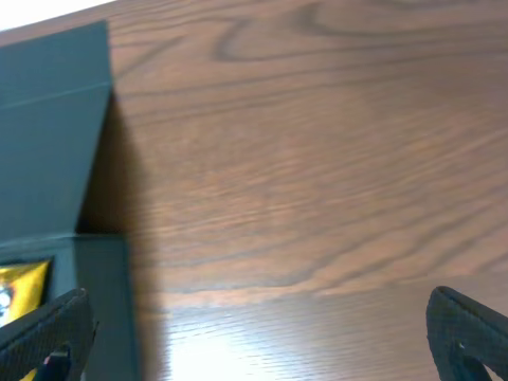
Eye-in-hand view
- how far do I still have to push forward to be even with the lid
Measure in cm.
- 23.1 cm.
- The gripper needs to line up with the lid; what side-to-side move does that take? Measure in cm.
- Left 24.0 cm.
